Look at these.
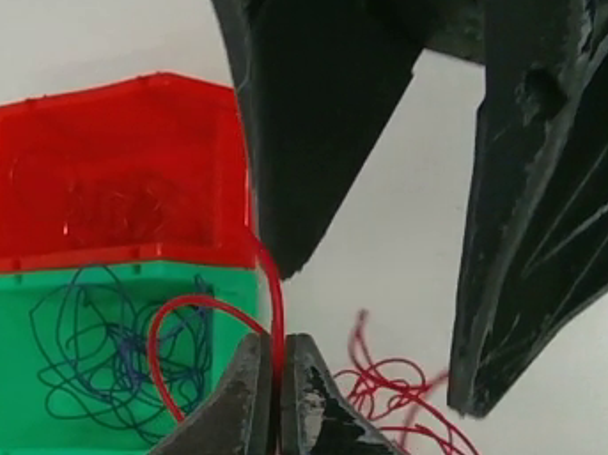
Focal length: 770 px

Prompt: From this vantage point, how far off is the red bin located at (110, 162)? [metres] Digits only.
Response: 0.575

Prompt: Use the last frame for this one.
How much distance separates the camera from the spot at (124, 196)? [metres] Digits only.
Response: 0.564

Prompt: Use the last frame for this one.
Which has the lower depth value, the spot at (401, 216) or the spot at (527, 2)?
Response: spot at (527, 2)

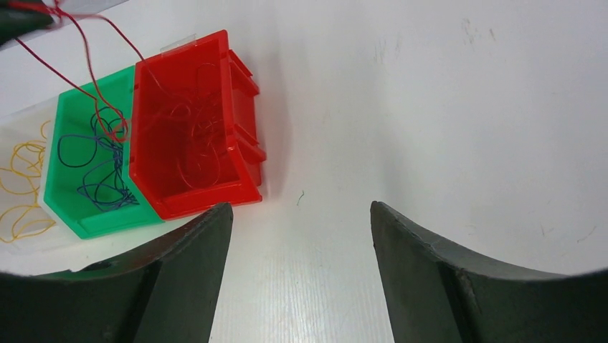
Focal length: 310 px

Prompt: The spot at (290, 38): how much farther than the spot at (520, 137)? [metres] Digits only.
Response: 0.118

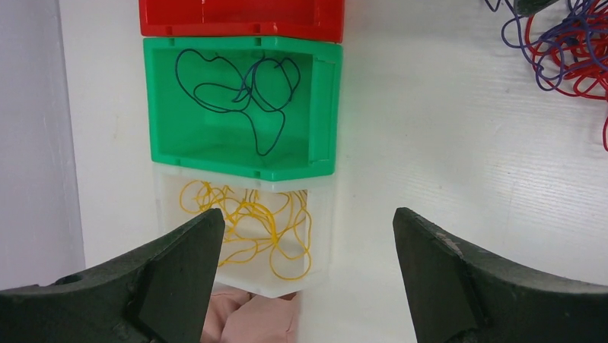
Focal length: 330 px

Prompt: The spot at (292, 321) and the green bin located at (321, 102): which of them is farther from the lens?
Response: spot at (292, 321)

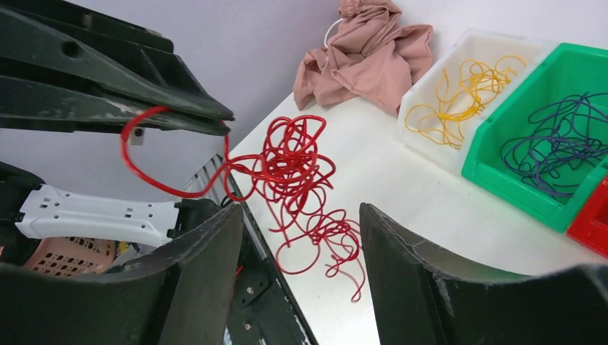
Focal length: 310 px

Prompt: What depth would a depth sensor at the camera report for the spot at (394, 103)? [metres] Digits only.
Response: 0.507

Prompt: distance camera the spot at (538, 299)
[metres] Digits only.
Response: 0.041

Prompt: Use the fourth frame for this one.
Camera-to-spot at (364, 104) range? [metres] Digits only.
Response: 0.594

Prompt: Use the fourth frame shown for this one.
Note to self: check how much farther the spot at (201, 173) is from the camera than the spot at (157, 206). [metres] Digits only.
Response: 0.326

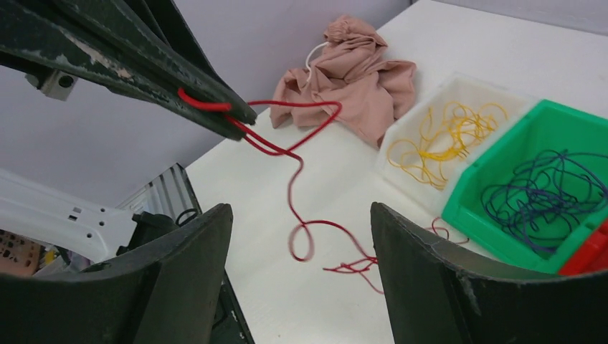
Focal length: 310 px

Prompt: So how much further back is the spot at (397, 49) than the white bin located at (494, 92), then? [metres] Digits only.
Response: 0.260

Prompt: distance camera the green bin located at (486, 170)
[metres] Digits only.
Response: 0.358

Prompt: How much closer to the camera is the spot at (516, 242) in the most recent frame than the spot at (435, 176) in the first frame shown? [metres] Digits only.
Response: 0.173

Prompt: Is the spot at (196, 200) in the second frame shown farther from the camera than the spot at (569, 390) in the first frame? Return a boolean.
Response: False

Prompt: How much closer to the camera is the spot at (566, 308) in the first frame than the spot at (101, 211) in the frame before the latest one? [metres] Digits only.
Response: 0.268

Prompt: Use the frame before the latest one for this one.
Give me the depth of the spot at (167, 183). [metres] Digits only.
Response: 0.785

